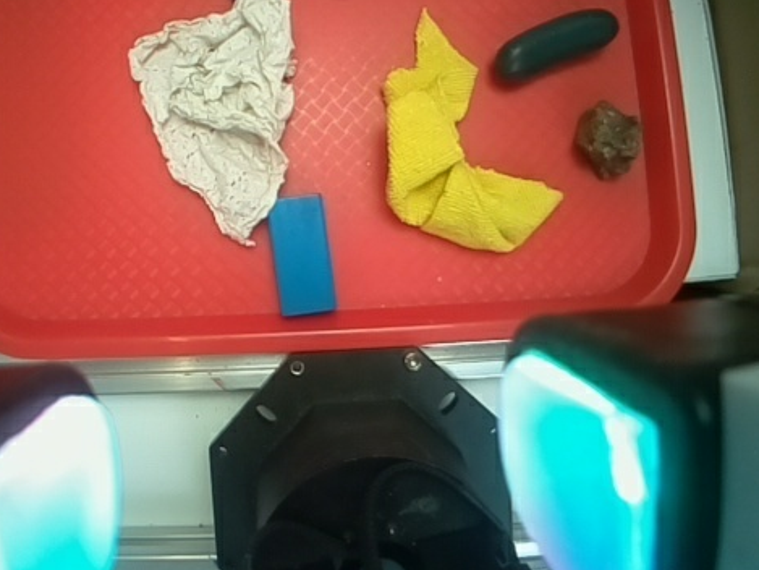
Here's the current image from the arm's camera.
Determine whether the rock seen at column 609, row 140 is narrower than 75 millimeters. Yes.
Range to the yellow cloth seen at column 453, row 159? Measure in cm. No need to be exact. 27 centimeters.
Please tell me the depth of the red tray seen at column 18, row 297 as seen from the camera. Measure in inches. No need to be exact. 12 inches.
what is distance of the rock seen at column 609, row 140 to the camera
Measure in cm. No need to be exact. 27 centimeters.
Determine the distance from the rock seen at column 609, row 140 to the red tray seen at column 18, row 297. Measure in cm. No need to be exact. 33 centimeters.
